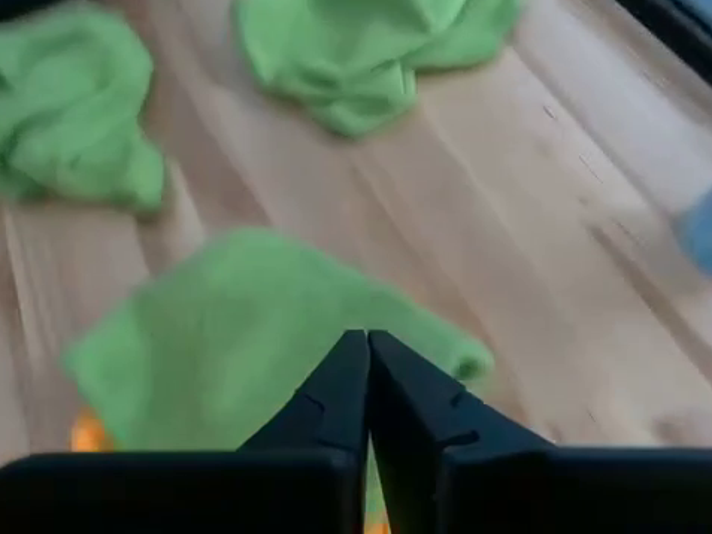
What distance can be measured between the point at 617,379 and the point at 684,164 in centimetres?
15.7

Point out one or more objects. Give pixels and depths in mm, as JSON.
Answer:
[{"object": "orange towel", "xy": [87, 433], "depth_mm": 255}]

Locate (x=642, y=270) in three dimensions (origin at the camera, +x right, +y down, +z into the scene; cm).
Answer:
(17.2, 0.2, 30.2)

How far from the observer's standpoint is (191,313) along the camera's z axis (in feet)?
0.83

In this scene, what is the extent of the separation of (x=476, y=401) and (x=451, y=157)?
289 mm

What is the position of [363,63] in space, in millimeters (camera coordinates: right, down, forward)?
(5, -146, 349)

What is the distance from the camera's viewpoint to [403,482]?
76 millimetres

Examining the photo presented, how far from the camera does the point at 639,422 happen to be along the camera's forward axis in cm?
26.8

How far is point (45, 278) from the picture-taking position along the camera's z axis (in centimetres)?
31.7

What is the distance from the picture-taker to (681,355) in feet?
0.92

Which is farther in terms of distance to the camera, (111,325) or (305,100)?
(305,100)

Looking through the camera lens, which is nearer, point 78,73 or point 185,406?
point 185,406

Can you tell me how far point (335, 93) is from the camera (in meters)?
0.34

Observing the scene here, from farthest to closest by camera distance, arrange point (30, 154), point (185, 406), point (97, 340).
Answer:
point (30, 154), point (97, 340), point (185, 406)

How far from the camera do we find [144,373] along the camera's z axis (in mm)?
256

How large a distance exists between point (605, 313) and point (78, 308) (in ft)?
1.08

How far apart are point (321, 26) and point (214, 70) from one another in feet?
0.30

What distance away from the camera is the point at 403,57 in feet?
1.17
